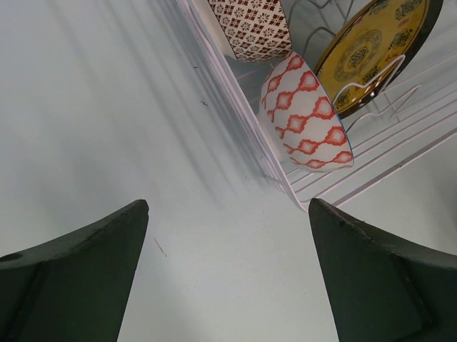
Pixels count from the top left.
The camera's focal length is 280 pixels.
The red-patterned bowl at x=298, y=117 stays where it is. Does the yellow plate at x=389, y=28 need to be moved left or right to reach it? Left
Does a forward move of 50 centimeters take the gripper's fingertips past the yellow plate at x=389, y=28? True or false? True
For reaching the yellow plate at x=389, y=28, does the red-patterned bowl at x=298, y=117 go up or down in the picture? Up
